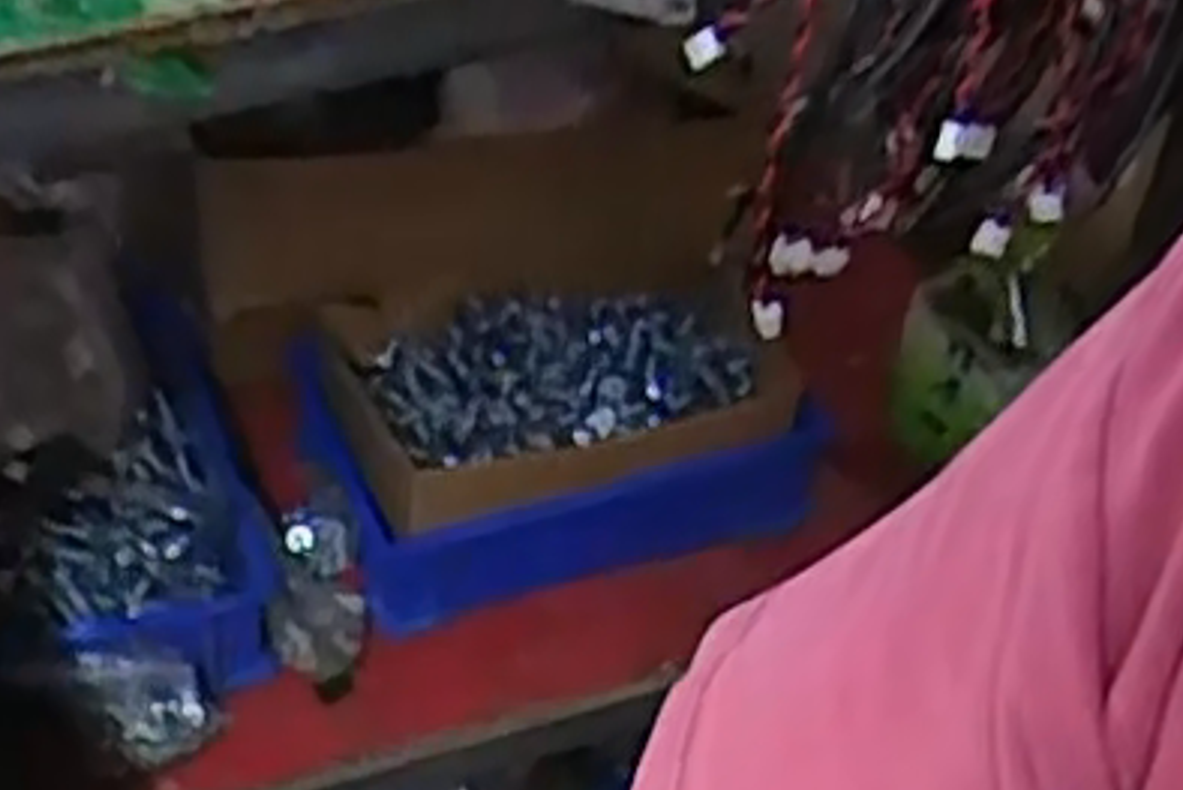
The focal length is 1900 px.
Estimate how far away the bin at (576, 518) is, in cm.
116.5
